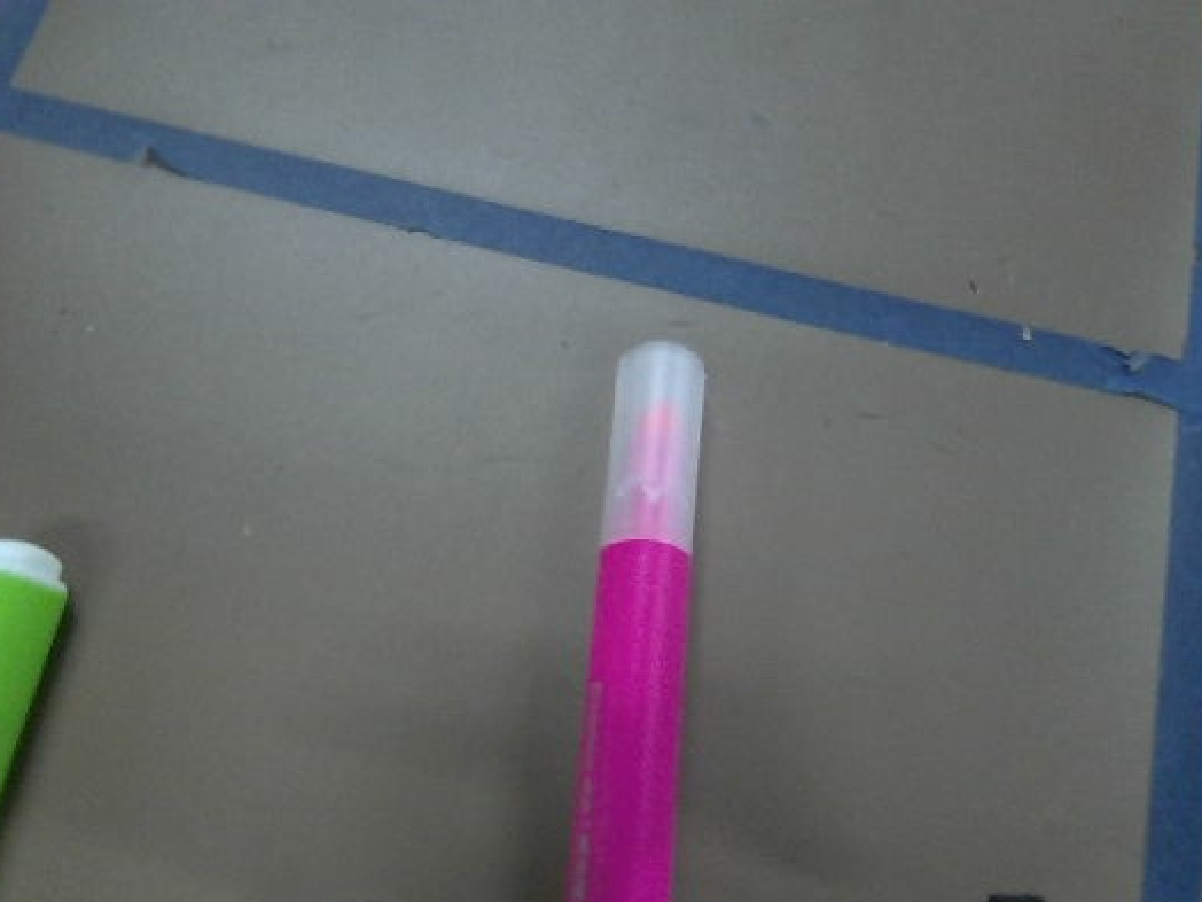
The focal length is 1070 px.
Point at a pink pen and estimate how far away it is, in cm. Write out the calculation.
Location: (622, 854)
Edge pixels: (587, 719), (680, 728)
Size in pixels = sqrt((680 - 587)**2 + (728 - 719)**2) = 93 px
Physical size ~ 1.5 cm
Depth = focal length * physical size / size in pixels = 1070 * 1.5 / 93 = 17.3 cm
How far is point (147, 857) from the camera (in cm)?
16.6
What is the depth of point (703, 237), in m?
0.203
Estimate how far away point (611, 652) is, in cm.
16.8
